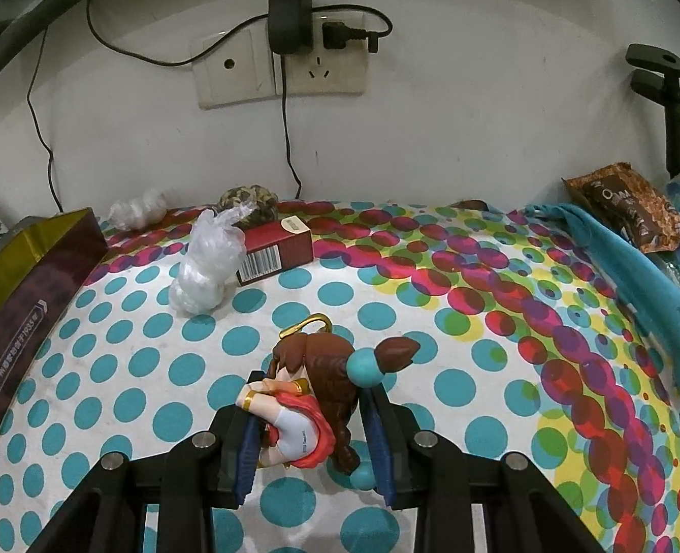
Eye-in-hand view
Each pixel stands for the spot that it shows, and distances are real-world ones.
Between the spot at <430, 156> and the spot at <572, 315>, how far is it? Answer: 20.6 centimetres
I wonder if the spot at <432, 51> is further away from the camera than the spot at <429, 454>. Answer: yes
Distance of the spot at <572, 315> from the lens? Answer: 19.5 centimetres
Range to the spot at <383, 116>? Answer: 28.0 centimetres
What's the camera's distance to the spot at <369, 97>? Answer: 26.9 centimetres
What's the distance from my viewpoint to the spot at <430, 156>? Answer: 30.2 centimetres
